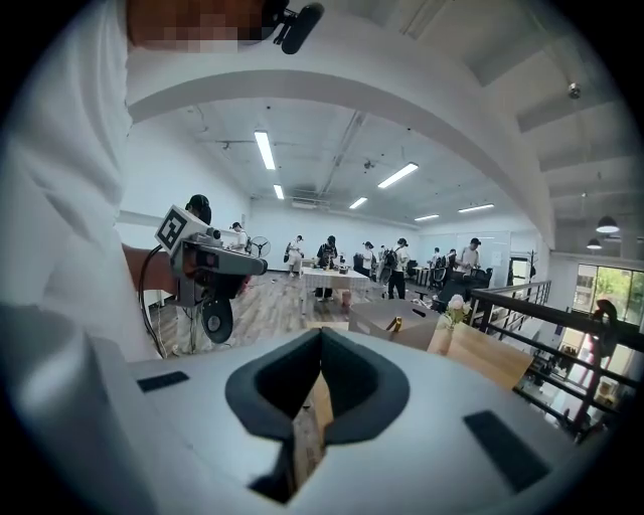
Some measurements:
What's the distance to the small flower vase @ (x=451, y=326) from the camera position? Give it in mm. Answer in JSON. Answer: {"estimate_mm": 608}
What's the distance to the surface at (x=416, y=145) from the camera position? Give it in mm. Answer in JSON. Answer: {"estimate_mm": 2509}
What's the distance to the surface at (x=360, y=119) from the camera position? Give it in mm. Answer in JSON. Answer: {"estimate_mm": 2016}
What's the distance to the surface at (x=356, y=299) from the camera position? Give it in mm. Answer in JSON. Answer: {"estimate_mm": 3617}
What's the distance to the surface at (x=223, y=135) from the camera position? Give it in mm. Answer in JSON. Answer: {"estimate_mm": 2249}
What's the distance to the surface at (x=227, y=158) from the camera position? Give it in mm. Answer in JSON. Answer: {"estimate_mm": 2968}
